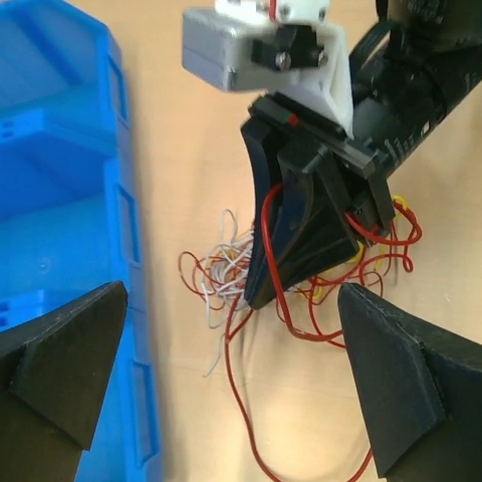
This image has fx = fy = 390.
* **the blue bin seen at (30, 223) forward separation from fingertips along the gripper's axis:** 8 inches.
* **the blue bin seen at (30, 223) left or right of hand:** Left.
